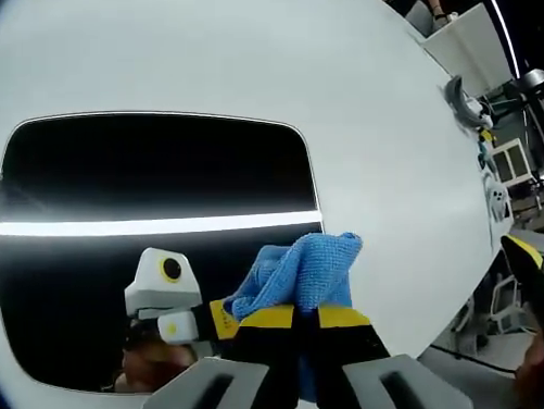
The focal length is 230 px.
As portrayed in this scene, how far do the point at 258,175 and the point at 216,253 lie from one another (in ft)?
0.185

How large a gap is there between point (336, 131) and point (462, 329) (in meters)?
2.523

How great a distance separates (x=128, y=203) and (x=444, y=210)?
36.1 centimetres

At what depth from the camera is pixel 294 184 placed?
0.516ft

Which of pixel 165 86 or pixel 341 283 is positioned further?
pixel 165 86

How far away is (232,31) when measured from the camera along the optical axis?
0.609ft

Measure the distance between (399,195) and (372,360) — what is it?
19.9 centimetres

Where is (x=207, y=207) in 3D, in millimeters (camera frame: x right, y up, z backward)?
(-37, -1, -128)

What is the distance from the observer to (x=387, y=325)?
16.2cm

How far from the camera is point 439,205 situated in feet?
0.850

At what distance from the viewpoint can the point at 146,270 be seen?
10.4cm

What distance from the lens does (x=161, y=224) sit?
0.114m

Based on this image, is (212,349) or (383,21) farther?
(383,21)

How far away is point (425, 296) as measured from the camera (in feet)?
0.640

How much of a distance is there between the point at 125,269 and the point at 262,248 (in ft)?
0.258

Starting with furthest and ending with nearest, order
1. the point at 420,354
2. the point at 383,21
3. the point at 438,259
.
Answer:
the point at 383,21, the point at 438,259, the point at 420,354

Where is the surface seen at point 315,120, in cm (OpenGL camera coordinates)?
(3.7, 7.5, -19.2)

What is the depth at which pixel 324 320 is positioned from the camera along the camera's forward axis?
90 millimetres

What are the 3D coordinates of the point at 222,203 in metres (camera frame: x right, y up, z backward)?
(-0.029, 0.000, -0.132)

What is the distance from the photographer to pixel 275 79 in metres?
0.186

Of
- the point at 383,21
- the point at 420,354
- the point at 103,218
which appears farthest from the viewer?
the point at 383,21

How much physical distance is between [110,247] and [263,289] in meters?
0.085

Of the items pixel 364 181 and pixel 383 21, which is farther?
pixel 383 21
